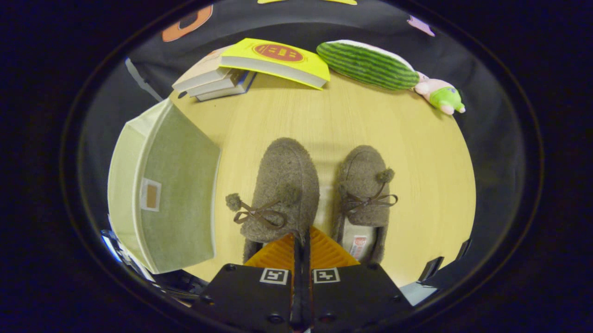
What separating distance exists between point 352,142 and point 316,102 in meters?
0.141

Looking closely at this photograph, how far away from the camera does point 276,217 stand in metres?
0.138

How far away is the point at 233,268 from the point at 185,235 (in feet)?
0.520

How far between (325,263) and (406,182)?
0.858 feet

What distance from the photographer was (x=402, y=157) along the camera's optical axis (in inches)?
10.50

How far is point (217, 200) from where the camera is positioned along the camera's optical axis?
0.245 meters

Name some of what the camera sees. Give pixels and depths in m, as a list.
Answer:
- wooden table (417, 152): 0.272 m
- pale green fabric storage box (176, 184): 0.147 m
- yellow book (278, 60): 0.247 m
- watermelon-striped plush (366, 64): 0.261 m

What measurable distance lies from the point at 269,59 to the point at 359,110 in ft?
0.834

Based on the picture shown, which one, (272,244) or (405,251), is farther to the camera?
(405,251)

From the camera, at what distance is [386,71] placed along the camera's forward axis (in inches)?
10.00

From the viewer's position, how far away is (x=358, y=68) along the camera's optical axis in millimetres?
284

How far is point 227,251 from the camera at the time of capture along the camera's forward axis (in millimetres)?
212

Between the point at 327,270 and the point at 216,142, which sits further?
the point at 216,142

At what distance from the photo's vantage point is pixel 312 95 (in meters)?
0.331

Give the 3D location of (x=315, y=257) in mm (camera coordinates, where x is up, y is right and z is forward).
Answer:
(-75, 11, 90)

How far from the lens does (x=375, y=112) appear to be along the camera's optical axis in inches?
12.30

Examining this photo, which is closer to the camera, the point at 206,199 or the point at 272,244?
the point at 272,244

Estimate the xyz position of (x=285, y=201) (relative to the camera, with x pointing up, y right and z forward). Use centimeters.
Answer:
(-3.7, -1.5, 14.4)
